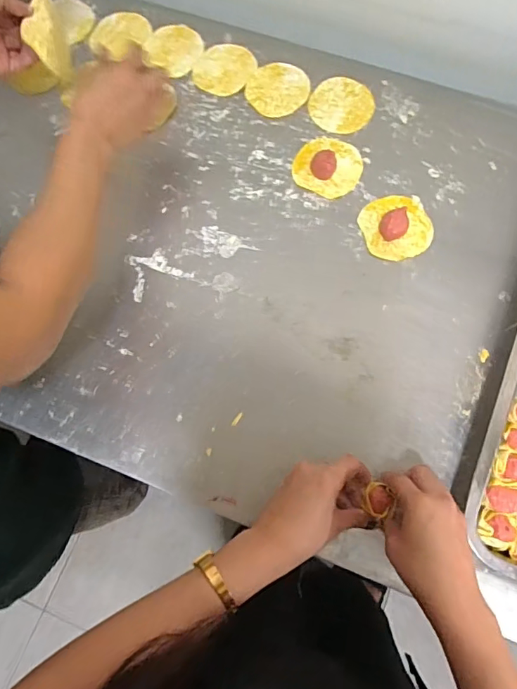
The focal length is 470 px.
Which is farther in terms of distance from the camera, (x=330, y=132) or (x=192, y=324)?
(x=330, y=132)

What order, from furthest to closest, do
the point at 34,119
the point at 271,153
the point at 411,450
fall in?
1. the point at 34,119
2. the point at 271,153
3. the point at 411,450

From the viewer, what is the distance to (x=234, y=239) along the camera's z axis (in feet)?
1.849

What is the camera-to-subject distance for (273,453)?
486mm

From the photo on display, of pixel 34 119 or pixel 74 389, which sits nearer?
pixel 74 389

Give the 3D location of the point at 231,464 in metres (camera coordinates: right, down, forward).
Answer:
(-0.028, 0.125, 0.488)

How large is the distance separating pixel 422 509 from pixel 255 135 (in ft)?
1.585

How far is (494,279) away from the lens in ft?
1.738

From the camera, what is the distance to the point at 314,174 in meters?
0.582

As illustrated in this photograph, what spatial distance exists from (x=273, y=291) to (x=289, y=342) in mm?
65

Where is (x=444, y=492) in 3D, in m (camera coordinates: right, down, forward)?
(0.159, 0.126, 0.394)

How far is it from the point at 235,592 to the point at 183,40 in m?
0.680

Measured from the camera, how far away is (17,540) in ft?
1.919

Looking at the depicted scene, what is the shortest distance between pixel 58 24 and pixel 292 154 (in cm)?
30.1

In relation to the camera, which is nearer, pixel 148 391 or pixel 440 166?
pixel 148 391

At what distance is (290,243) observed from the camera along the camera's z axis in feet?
1.827

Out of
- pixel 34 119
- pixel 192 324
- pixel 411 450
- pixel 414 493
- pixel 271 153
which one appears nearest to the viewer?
pixel 414 493

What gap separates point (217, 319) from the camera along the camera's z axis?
1.750 feet

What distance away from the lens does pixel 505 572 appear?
399mm

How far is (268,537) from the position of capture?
0.391 metres

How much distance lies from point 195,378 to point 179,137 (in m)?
0.321

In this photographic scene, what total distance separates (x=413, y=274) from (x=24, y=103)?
564 millimetres

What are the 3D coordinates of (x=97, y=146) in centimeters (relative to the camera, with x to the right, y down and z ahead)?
(-15.7, -19.3, 46.1)
